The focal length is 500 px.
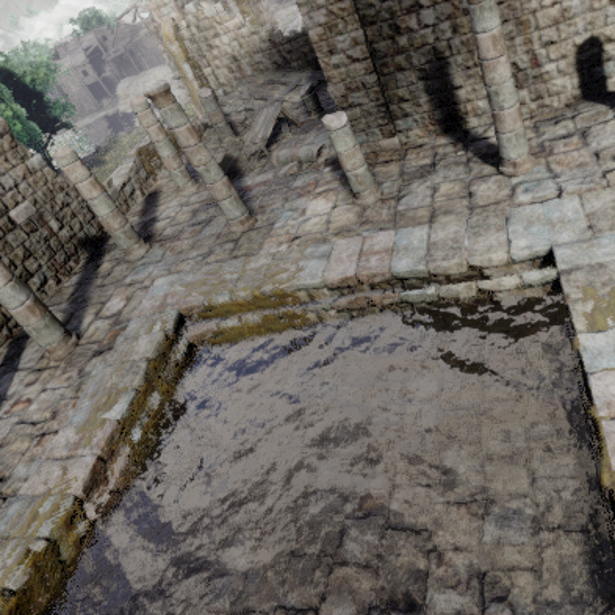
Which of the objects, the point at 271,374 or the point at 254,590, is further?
the point at 271,374

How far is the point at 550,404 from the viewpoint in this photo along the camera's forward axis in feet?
20.8

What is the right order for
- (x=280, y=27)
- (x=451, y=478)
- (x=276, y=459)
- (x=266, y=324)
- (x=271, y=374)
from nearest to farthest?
(x=451, y=478) → (x=276, y=459) → (x=271, y=374) → (x=266, y=324) → (x=280, y=27)

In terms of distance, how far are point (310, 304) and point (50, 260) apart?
29.9 ft

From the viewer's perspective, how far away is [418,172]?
38.3 ft

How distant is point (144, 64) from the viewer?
72.3 m

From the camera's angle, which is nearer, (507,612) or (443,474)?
(507,612)

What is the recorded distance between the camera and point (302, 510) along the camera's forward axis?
6.90 m

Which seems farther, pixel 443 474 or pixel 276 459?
pixel 276 459

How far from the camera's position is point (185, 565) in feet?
23.6

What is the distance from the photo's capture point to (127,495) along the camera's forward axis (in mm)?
8719

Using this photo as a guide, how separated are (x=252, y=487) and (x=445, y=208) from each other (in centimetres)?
634

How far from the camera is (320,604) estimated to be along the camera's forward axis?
596cm

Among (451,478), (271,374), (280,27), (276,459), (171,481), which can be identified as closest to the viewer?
(451,478)

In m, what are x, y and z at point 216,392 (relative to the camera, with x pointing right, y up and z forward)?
(-1.56, -1.44, 9.42)

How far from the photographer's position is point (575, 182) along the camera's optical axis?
350 inches

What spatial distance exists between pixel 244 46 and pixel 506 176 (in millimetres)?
16454

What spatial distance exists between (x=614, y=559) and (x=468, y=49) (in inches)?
424

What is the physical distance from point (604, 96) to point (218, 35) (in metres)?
17.2

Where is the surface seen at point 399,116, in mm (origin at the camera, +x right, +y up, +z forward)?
(2515, 5178, 12807)

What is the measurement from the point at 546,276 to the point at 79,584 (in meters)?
8.27

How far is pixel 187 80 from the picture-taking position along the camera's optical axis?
2249cm

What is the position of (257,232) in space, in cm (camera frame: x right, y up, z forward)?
(-120, 195, 1269)
